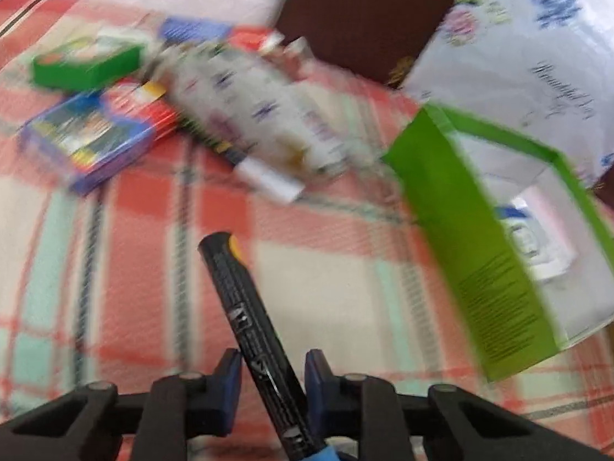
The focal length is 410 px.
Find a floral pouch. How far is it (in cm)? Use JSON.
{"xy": [260, 111], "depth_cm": 22.0}
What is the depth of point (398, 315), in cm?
24.9
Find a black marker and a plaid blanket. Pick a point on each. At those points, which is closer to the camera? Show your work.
Black marker: pixel (247, 309), depth ≈ 14.8 cm
Plaid blanket: pixel (7, 267), depth ≈ 17.0 cm
Comparison: 14.8 < 17.0
Answer: black marker
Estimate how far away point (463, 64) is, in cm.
42.2
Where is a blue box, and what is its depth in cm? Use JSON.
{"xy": [90, 140], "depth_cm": 21.0}
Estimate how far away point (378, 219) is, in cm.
29.3
